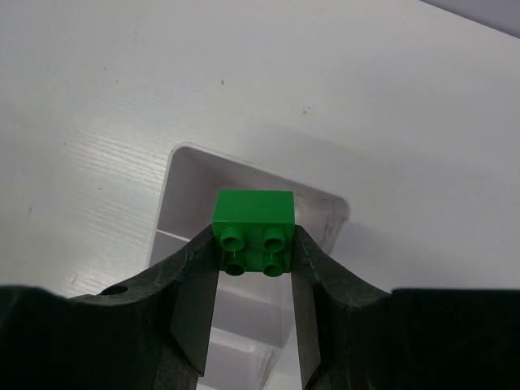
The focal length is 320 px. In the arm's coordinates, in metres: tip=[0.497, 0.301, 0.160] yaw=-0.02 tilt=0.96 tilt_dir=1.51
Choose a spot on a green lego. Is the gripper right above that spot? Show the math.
Green lego: pixel (253, 221)
Going straight down, the gripper lands at: (255, 233)
Error right in the picture ≈ 0.000 m
Error up in the picture ≈ 0.005 m
Picture right, in the arm's axes = (cos(yaw), sin(yaw)) = (cos(-0.02), sin(-0.02)) = (1.000, -0.020)
Picture up, in the arm's axes = (-sin(yaw), cos(yaw)) = (0.020, 1.000)
Move = error right × picture right + error up × picture up = 0.000 × (1.000, -0.020) + 0.005 × (0.020, 1.000) = (0.000, 0.005) m
Target = tip + move = (0.497, 0.301) + (0.000, 0.005) = (0.497, 0.306) m
Distance to move = √(0.000² + 0.005²) = 0.005 m
Lined up (within 0.02 m)? 0.005 < 0.02, so yes
